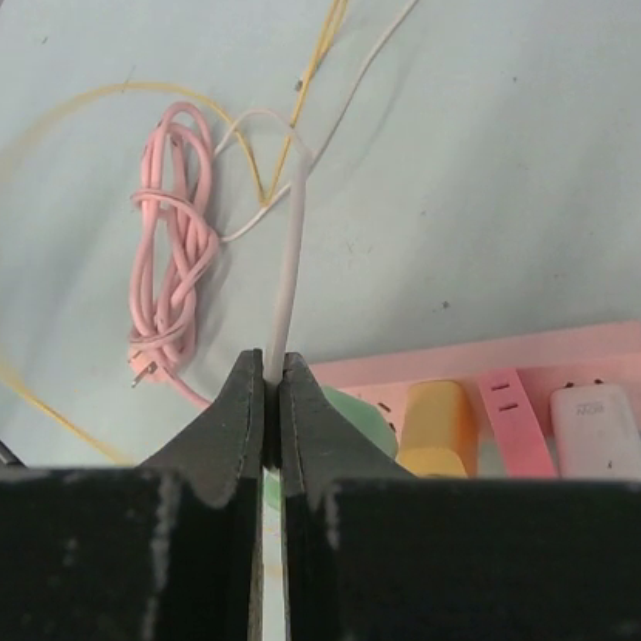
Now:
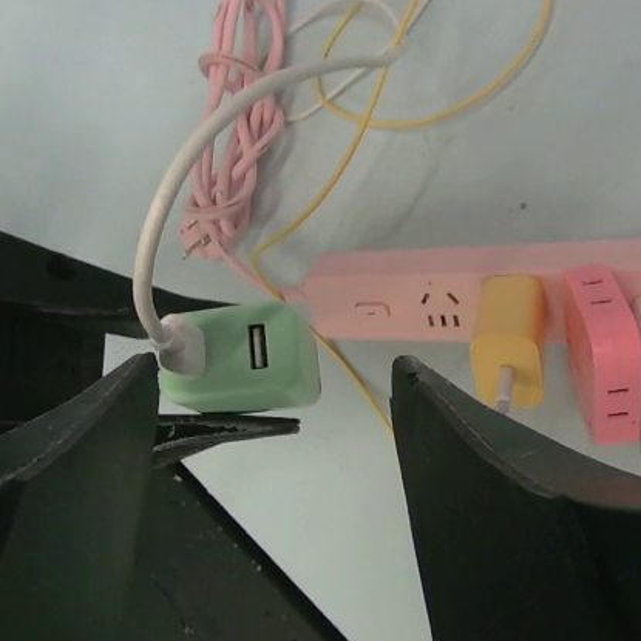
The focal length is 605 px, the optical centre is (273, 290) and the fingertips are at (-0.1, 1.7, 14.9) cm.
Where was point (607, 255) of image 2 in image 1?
[523, 352]
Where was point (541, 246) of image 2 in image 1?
[460, 347]
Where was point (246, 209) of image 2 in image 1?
[190, 331]
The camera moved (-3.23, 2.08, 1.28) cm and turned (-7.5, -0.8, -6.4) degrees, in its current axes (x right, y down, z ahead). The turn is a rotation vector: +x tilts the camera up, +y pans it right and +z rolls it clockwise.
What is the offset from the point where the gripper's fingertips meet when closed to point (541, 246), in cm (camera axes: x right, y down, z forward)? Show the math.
Match in image 1: (460, 347)
Lens distortion: small
Corrected for the turn = (460, 347) rotated by (7.5, 0.8, 6.4) degrees = (465, 289)
Shift in x = 465 − 541 = -76 px
Pixels from centre = 465 − 273 = 192 px
Depth = (focal length × move right − pixels from centre × move ahead) / shift = (605 × (-3.23) − 192 × 1.28) / (-76) = (-1954.15 − 245.76) / (-76) = -2199.91 / (-76) = 28.9 cm
Right of the camera ≈ 13.0 cm
Down from the camera ≈ -2.1 cm
From the fingertips = (right, down, depth) − fingertips = (13.0, -2.1, 28.9) − (-0.1, 1.7, 14.9) = (13.1, -3.8, 14.0) cm
Between the fingers? no
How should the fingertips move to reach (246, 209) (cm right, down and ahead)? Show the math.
Match in image 1: (190, 331)
Lens distortion: small
Corrected for the turn = (190, 331) rotated by (7.5, 0.8, 6.4) degrees = (199, 243)
Shift in x = 199 − 246 = -47 px
Pixels from centre = 199 − 273 = -74 px
Depth = (focal length × move right − pixels from centre × move ahead) / shift = (605 × (-3.23) − (-74) × 1.28) / (-47) = (-1954.15 − (-94.72)) / (-47) = -1859.43 / (-47) = 39.6 cm
Right of the camera = (x − centre x) × depth / focal length = (246 − 273) × 39.6 / 605 = -1.8 cm
Down from the camera = (y − centre y) × depth / focal length = (209 − 290) × 39.6 / 605 = -5.3 cm
From the fingertips = (right, down, depth) − fingertips = (-1.8, -5.3, 39.6) − (-0.1, 1.7, 14.9) = (-1.7, -7.0, 24.7) cm
Between the fingers? no
